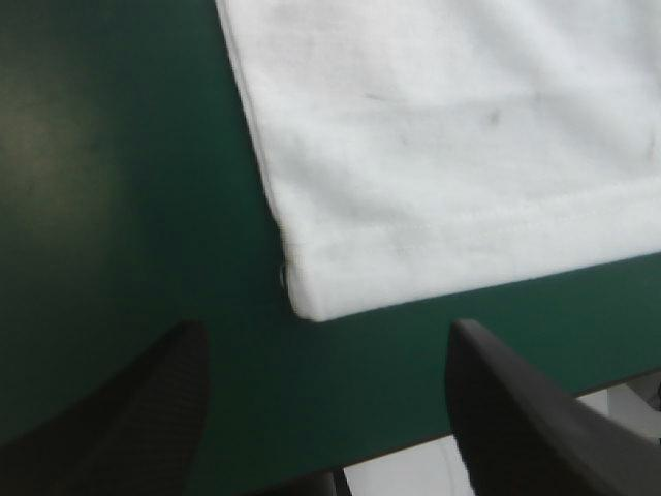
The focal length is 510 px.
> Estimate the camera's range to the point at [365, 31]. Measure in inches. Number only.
5
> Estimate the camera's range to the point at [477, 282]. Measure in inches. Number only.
6
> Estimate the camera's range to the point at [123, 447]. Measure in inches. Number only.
3
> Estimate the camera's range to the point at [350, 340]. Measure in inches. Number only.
6
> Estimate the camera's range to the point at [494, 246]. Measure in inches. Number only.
6
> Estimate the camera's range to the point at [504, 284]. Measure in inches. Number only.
6
